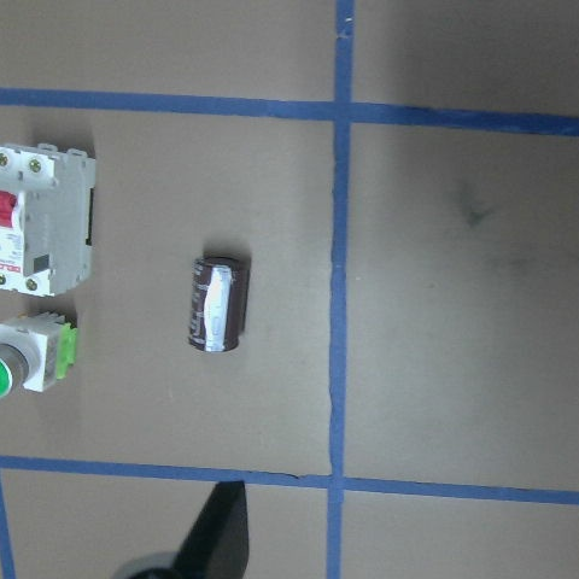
How far forward of the tool tip is the capacitor at pixel 218,298, along the tool axis?
a) 4.1 cm b) 8.2 cm c) 16.1 cm
c) 16.1 cm
gripper cam: up or down to line up with the capacitor at pixel 218,298?
a) down b) up
b) up
With respect to the gripper, is the capacitor at pixel 218,298 located on the left or on the right?
a) left b) right
a) left
